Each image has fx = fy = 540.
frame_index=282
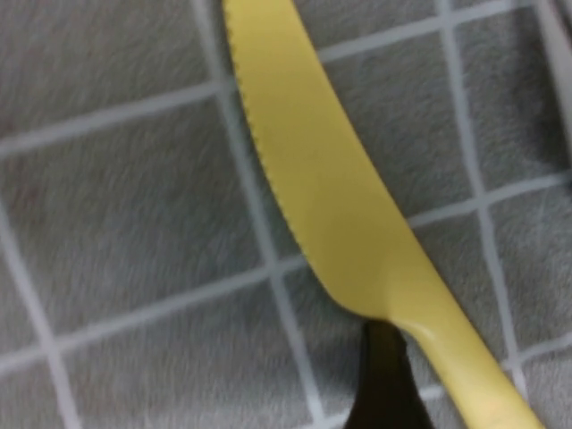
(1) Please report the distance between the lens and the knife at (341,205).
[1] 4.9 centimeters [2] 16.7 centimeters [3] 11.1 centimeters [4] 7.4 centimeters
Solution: 3
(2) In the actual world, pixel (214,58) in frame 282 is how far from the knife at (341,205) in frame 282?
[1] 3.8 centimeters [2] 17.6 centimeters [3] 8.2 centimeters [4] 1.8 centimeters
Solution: 1
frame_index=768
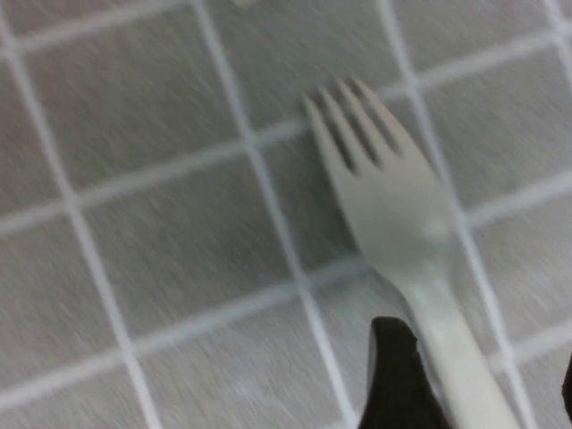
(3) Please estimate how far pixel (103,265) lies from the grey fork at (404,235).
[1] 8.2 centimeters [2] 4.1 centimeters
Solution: 1
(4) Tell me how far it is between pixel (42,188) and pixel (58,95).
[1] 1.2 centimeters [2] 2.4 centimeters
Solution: 2
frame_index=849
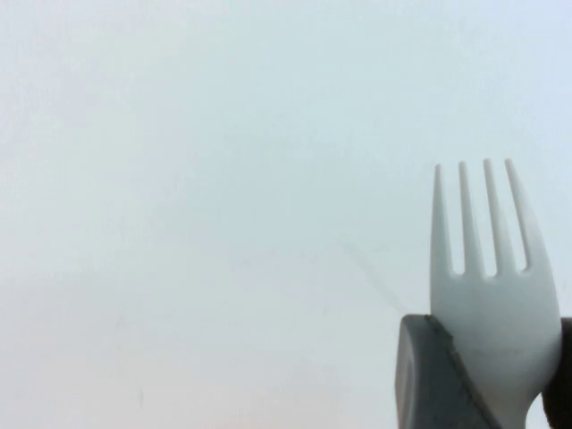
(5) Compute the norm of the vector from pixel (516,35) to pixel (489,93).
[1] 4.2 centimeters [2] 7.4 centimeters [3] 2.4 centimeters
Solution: 1
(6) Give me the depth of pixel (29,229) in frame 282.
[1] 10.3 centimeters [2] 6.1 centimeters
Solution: 1
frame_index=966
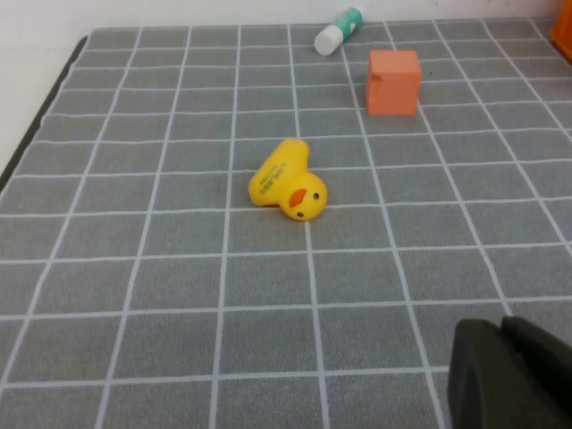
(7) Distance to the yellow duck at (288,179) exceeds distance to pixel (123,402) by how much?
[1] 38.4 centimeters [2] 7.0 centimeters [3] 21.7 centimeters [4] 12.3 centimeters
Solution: 2
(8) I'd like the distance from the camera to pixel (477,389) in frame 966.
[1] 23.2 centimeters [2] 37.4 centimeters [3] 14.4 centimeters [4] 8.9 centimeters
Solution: 4
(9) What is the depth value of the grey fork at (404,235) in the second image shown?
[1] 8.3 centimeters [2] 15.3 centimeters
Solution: 2
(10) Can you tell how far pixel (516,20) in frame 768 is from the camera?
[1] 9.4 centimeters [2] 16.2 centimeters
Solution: 2
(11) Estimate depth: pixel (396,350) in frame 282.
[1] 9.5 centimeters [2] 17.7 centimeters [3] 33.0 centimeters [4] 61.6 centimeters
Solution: 1
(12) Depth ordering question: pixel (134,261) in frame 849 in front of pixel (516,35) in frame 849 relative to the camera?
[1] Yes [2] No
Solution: 1
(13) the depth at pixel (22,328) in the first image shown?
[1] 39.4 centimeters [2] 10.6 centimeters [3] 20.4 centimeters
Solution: 2
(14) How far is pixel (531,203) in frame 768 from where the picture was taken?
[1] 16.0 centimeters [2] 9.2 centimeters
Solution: 1
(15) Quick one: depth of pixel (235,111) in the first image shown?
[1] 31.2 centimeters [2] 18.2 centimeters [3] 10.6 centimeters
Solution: 3
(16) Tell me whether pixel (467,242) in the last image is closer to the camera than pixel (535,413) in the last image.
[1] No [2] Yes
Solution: 1
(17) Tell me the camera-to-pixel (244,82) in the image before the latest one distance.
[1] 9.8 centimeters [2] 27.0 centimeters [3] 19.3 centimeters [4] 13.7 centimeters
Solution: 2
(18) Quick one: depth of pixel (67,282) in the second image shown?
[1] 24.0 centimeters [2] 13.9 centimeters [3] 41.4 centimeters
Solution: 2
